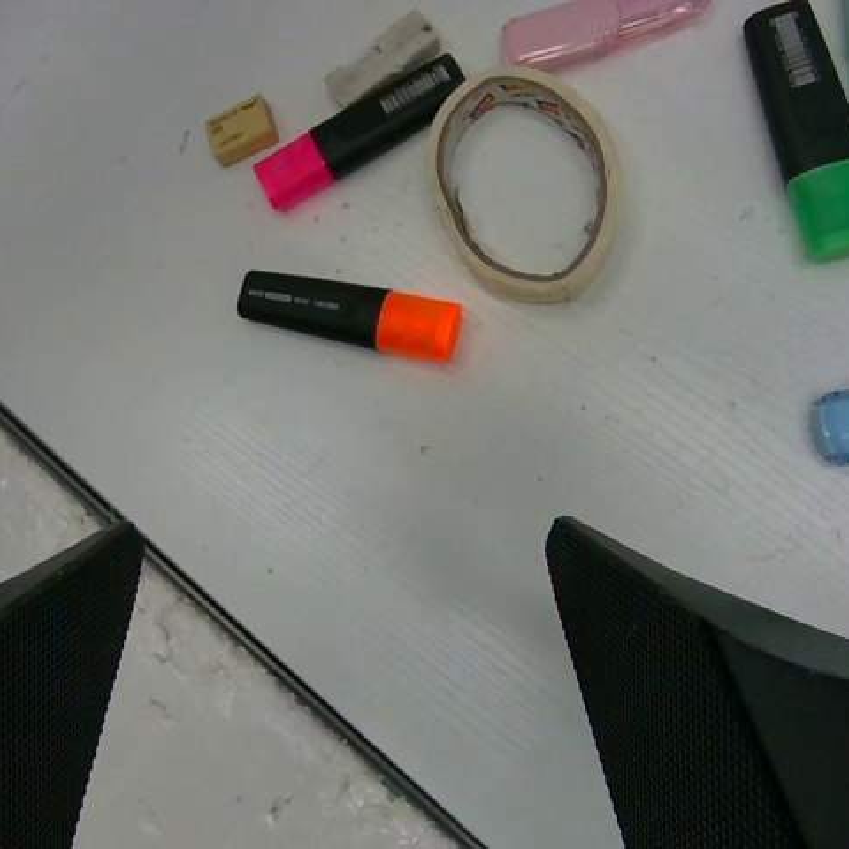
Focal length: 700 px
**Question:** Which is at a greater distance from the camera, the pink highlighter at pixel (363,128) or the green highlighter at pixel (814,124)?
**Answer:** pink highlighter

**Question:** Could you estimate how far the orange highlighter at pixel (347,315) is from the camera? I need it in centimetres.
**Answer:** 30.7

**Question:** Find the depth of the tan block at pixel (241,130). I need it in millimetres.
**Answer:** 340

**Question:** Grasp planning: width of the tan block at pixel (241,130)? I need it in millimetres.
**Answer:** 25

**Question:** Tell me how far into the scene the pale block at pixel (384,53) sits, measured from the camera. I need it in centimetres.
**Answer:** 32.2

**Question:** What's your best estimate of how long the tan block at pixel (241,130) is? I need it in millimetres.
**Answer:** 36

